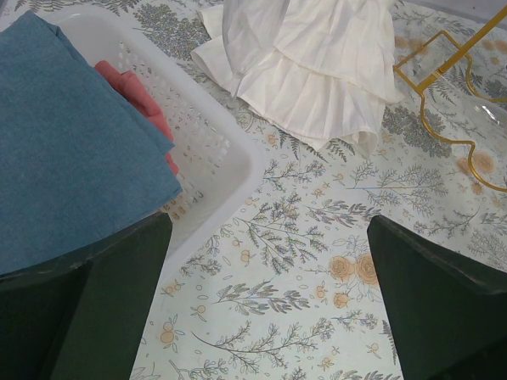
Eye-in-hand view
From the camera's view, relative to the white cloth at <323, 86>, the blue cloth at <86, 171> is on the left.
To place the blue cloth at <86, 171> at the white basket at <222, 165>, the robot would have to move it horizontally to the right in the image.
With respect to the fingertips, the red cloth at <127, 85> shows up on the left side of the frame.
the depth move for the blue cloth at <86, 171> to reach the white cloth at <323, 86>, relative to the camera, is farther
